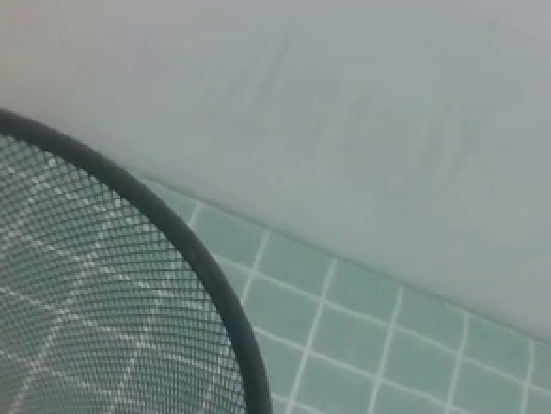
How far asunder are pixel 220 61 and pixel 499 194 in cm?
18.4

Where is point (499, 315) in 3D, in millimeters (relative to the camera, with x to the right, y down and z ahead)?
(150, 73, 755)

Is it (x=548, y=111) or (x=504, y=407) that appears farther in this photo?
(x=504, y=407)

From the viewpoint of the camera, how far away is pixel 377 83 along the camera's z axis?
65.1 cm

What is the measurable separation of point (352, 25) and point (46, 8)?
18.7 centimetres

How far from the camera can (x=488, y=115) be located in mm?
642

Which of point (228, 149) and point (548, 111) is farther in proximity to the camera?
point (228, 149)

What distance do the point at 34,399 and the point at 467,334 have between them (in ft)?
0.952

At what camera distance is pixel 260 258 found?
762 millimetres

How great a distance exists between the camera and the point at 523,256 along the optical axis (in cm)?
71.2

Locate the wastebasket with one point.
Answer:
[243, 403]

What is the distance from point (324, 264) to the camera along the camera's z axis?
2.537 feet

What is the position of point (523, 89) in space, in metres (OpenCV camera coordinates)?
(0.136, -0.065, 0.622)

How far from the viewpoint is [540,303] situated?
29.03 inches

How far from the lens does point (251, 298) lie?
2.425 ft

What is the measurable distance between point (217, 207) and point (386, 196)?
0.126 m

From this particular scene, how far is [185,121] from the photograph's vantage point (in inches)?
28.26
